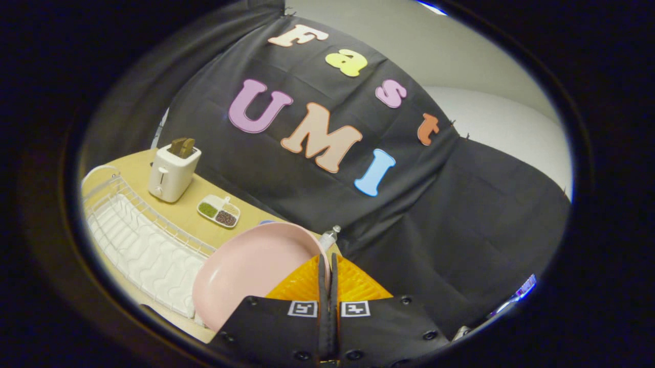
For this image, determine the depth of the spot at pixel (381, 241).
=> 1099 millimetres
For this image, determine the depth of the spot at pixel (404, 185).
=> 1024 millimetres
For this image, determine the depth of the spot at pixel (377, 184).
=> 1008 millimetres
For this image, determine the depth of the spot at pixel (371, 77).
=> 816 millimetres
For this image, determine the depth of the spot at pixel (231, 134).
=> 711 millimetres
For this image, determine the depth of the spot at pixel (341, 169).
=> 930 millimetres
